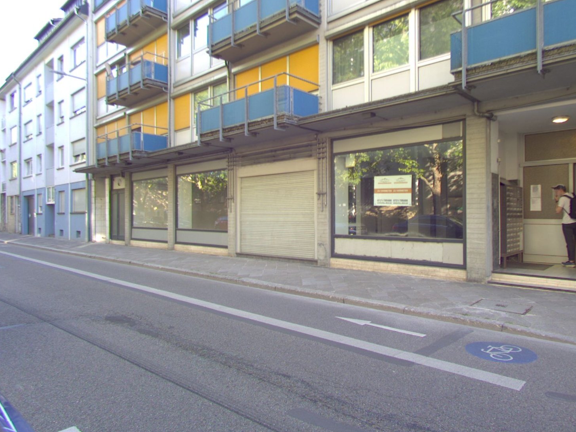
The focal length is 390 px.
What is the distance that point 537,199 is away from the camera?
902cm

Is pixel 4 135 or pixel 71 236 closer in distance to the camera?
pixel 71 236

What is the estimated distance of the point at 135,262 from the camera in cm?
1346

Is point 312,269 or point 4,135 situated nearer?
point 312,269

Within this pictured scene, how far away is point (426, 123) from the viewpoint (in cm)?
834

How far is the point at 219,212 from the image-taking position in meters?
22.4

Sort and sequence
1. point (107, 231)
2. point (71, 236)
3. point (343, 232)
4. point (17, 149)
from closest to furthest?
point (343, 232)
point (107, 231)
point (71, 236)
point (17, 149)

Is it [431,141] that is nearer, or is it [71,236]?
[431,141]

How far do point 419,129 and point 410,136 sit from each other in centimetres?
27

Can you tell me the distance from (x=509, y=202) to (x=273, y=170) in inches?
258

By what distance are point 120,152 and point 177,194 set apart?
277 cm

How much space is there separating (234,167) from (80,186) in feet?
46.5

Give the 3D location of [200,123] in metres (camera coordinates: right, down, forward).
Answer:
(-2.64, -2.74, 12.05)

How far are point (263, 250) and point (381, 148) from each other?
196 inches

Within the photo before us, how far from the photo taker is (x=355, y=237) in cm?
983

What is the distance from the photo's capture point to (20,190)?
32663 mm

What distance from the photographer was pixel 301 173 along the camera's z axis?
1114cm

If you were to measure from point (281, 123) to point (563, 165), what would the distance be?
664cm

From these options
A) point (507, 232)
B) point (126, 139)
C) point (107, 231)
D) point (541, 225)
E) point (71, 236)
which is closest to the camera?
point (507, 232)

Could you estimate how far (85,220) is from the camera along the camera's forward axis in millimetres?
21656

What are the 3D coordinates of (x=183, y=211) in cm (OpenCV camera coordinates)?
(-423, -17, 1629)

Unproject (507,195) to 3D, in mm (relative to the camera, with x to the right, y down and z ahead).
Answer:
(4658, -420, 8083)

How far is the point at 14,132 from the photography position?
34.7 metres
